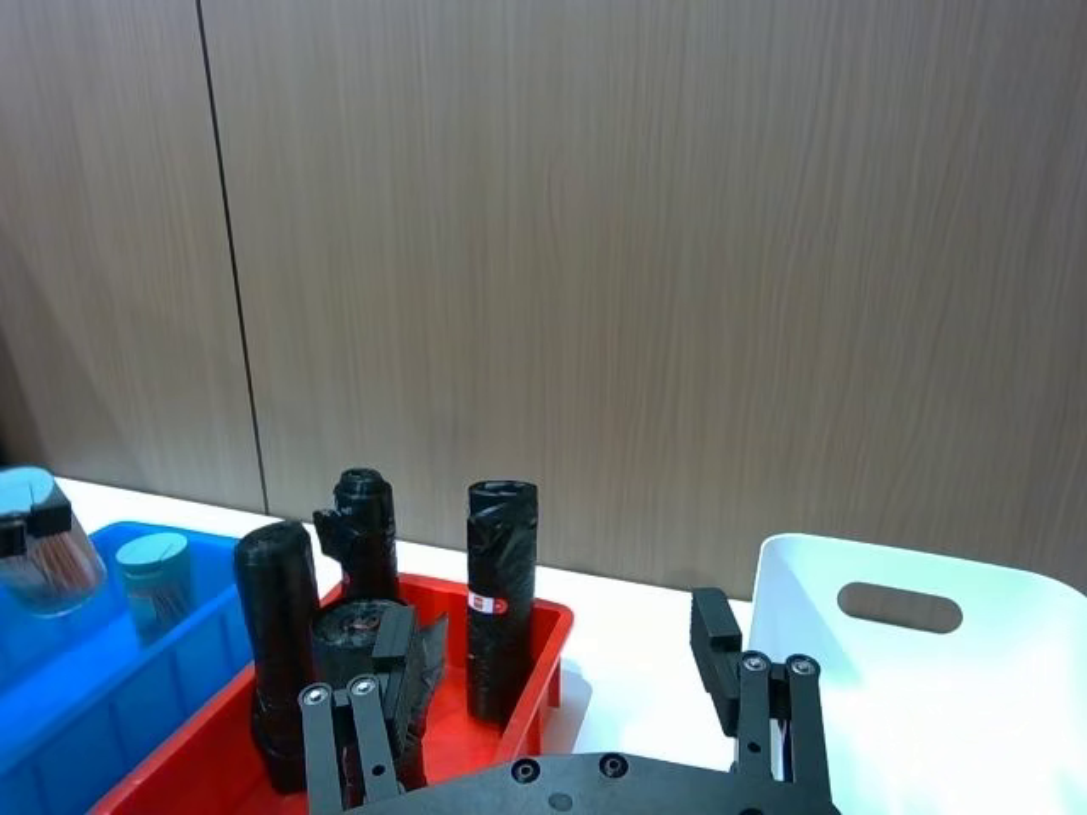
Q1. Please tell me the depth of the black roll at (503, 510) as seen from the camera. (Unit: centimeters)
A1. 41.8 centimeters

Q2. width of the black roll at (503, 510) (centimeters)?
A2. 4.0 centimeters

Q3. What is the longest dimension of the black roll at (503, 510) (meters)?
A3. 0.161 meters

